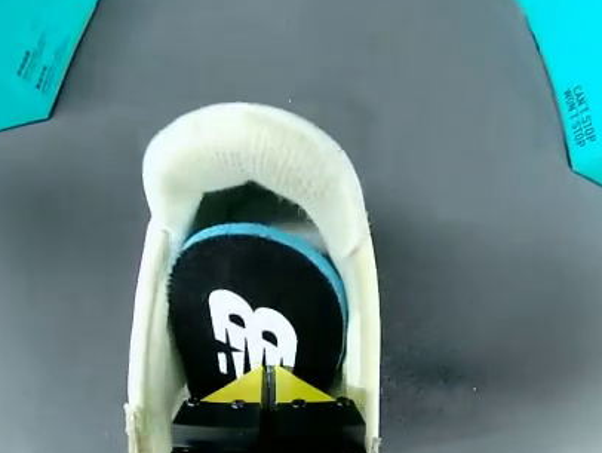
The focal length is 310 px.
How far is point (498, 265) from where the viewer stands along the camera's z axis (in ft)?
0.56

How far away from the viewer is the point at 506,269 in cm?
17.1

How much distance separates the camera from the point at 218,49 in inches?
6.95

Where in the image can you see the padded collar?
(257, 141)

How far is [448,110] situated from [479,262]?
0.10m

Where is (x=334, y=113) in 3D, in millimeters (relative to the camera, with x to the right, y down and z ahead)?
(20, -66, 175)

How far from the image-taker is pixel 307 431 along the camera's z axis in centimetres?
6.6

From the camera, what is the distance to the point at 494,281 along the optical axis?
170 millimetres

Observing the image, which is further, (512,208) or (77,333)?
(512,208)

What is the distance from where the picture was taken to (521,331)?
0.17 metres

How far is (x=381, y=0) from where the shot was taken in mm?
189

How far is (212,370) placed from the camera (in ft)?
0.32

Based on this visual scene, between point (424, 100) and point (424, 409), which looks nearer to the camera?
point (424, 409)

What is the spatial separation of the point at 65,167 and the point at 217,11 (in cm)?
15.2

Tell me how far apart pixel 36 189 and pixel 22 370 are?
0.451 ft

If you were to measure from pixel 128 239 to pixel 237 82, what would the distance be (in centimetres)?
11.5

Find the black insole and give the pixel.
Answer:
[257,314]

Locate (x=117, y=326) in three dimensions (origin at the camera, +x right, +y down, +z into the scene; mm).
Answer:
(-107, 57, 154)
